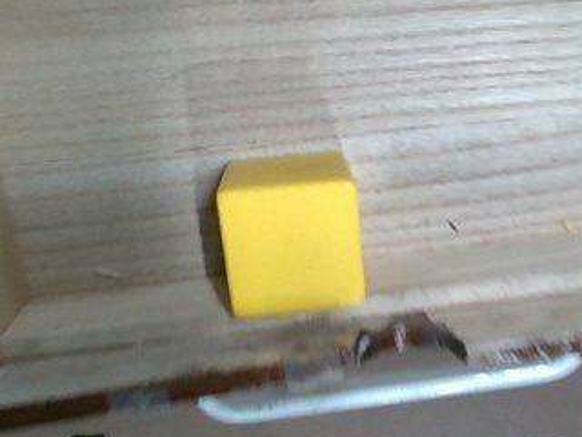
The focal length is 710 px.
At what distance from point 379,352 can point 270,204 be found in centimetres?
6.6

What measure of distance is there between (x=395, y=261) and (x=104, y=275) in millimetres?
122

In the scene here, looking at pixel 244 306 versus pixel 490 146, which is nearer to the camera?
pixel 244 306

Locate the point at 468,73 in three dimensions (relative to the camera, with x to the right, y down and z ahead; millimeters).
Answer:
(72, -59, 280)

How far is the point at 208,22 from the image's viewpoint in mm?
274

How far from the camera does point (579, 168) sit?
292 mm

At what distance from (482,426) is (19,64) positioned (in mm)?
349

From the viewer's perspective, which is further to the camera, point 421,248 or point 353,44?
point 421,248

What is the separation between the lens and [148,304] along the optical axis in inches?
11.46

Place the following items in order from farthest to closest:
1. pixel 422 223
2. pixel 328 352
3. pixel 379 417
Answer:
pixel 379 417 > pixel 422 223 > pixel 328 352

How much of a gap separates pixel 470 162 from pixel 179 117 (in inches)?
4.76

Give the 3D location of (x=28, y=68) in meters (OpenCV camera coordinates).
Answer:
(-0.099, -0.057, 0.278)

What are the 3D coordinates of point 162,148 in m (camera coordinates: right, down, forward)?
(-0.050, -0.028, 0.288)

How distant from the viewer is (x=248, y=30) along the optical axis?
275 mm

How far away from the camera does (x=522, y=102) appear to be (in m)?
0.28

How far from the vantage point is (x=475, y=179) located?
29.3cm

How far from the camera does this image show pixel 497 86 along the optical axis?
0.28 meters

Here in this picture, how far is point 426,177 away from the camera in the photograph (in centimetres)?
29.3

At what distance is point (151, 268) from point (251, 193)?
7.4 cm

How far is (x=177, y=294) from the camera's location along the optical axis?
0.975 feet

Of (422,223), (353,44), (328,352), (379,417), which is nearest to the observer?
(328,352)
